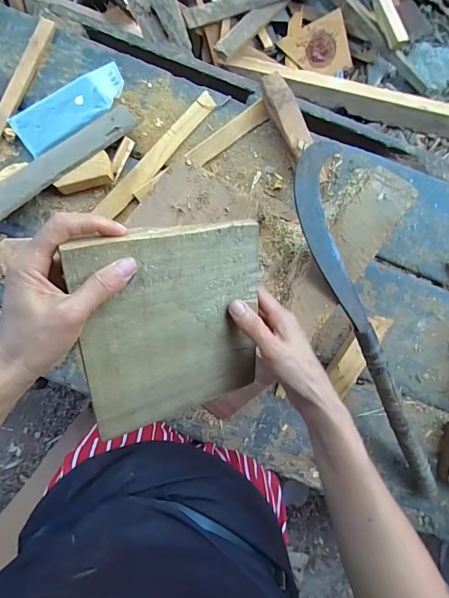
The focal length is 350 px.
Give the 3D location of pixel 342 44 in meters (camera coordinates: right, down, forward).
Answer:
(0.399, -0.864, 1.203)

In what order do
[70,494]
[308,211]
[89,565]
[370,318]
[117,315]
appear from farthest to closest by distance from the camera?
[370,318]
[308,211]
[70,494]
[117,315]
[89,565]

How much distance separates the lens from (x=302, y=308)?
515 mm

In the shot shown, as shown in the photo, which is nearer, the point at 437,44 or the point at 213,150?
the point at 213,150

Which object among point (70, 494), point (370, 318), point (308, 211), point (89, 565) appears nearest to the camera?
point (89, 565)

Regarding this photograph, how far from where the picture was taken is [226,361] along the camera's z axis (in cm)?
37.8

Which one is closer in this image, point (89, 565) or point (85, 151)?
point (89, 565)

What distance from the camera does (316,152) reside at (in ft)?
1.499

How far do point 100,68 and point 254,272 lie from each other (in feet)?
1.928

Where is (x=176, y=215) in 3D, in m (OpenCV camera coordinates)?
(-0.069, -0.122, 0.515)

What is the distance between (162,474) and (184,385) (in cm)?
9.7

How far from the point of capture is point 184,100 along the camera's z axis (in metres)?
0.687

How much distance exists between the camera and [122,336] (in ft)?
0.980

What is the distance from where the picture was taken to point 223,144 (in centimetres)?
67.5

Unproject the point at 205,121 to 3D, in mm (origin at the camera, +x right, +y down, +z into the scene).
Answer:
(-38, -342, 684)

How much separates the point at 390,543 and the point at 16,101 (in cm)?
87.2

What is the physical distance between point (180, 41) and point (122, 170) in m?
0.672

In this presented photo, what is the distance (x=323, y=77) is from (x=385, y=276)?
0.856 meters

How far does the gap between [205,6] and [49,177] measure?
0.832 m

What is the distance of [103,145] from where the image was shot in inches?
25.62

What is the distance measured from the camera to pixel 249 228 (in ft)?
1.033

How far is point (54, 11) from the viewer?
725 mm

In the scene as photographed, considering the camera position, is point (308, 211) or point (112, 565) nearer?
point (112, 565)
